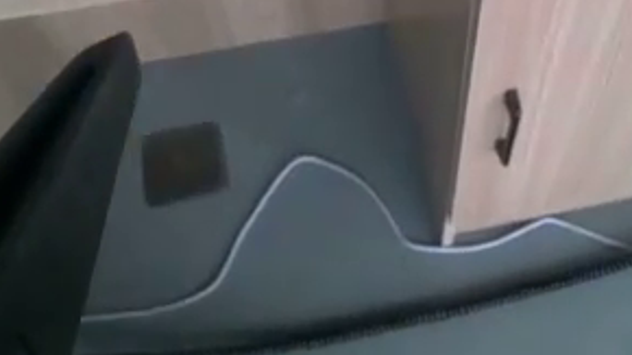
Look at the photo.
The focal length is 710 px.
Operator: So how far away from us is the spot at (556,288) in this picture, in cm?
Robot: That's 92.2 cm.
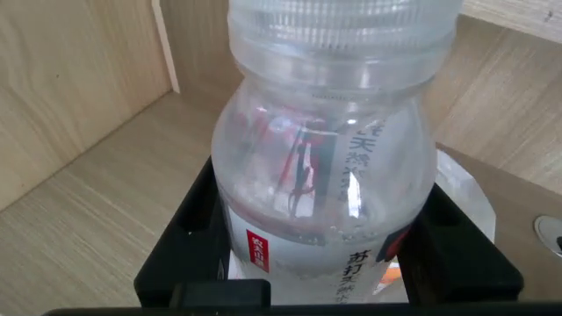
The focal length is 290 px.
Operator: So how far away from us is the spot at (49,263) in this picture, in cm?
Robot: That's 27.9 cm.
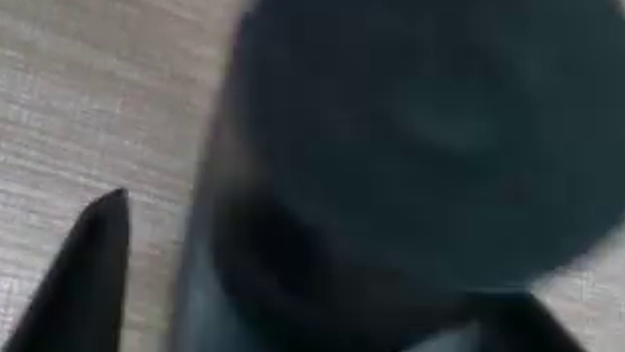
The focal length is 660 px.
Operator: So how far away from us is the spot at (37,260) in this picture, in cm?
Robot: That's 15.1 cm.
